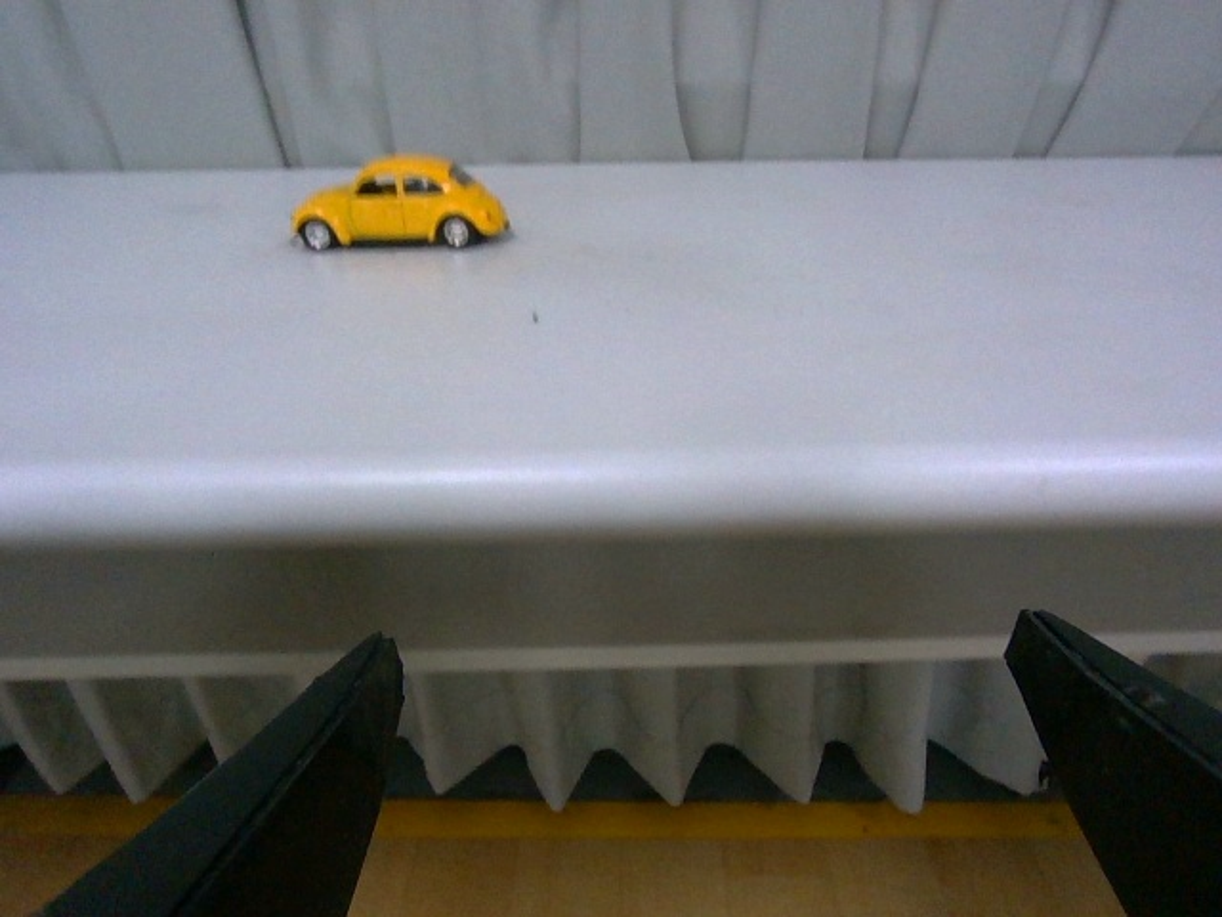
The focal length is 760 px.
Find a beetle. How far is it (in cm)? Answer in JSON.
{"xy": [401, 203], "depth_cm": 42.4}
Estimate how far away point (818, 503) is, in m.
0.233
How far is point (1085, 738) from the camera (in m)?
0.085
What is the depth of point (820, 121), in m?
0.552
